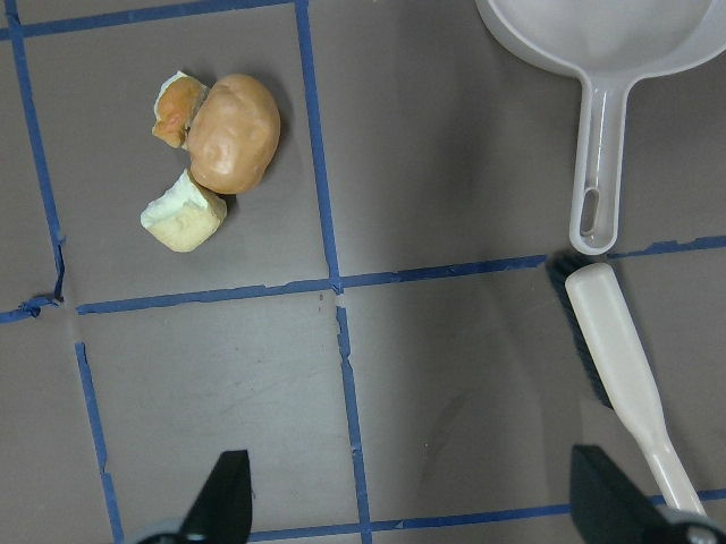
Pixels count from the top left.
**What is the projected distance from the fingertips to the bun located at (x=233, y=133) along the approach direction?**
The axial distance from the jaws to the bun located at (x=233, y=133) is 25cm.

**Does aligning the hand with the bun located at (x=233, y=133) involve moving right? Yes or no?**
No

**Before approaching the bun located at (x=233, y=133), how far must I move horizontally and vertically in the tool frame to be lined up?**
To line the gripper up with the bun located at (x=233, y=133) in its own frame, it should move 11cm to the left and 14cm up.

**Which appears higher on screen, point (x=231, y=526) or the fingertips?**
In the photo, the fingertips appear higher than point (x=231, y=526).

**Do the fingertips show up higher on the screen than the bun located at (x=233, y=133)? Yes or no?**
No.

